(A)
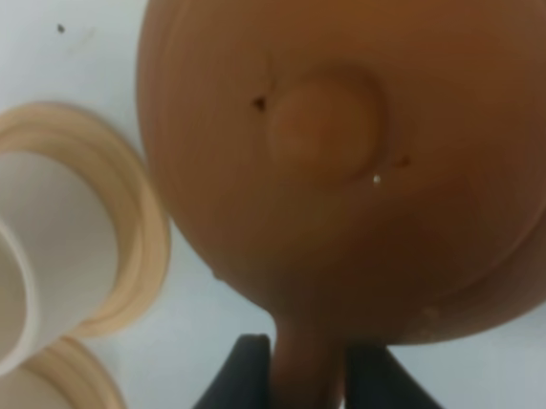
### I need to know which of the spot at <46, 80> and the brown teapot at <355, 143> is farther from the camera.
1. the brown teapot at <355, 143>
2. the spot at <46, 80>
2. the spot at <46, 80>

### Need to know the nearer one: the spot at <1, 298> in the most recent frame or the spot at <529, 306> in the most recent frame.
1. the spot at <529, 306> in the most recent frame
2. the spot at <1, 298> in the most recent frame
1. the spot at <529, 306> in the most recent frame

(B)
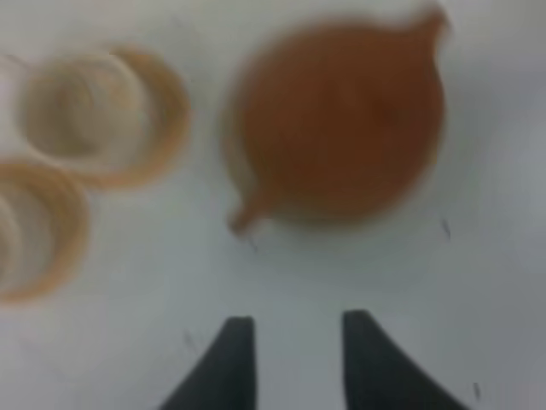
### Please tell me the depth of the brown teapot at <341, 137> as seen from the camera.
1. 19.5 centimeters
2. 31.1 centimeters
1. 19.5 centimeters

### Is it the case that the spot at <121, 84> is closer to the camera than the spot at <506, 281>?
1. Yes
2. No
1. Yes

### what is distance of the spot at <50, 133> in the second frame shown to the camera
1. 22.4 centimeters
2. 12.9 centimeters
1. 22.4 centimeters

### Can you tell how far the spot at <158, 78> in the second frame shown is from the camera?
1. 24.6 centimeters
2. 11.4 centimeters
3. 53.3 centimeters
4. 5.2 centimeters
1. 24.6 centimeters

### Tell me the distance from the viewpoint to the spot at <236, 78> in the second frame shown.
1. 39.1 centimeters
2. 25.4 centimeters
2. 25.4 centimeters

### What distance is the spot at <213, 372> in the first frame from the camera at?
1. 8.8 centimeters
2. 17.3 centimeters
2. 17.3 centimeters

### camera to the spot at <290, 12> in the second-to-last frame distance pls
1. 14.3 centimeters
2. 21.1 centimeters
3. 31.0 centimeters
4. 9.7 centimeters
4. 9.7 centimeters

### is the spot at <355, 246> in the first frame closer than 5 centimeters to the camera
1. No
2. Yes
1. No

